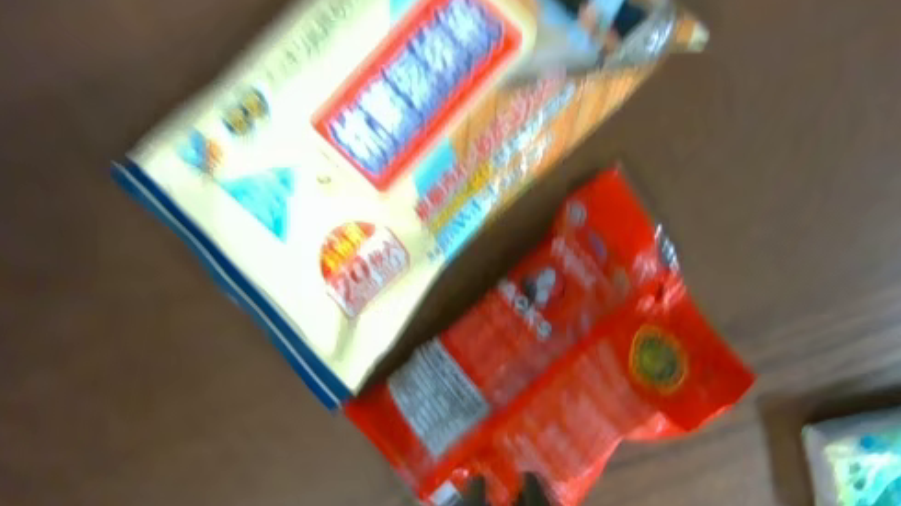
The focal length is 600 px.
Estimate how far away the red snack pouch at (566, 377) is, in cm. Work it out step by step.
Physical size ≈ 14.5 cm
Endpoints: (427, 503), (679, 275)
Apparent size = √((679 − 427)² + (503 − 275)²) = 340 px
Distance from the camera = focal length × physical size ÷ apparent size = 600 × 14.5 ÷ 340 = 25.6 cm
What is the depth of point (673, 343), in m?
0.250
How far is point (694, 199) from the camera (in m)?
0.271
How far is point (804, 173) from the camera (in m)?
0.270
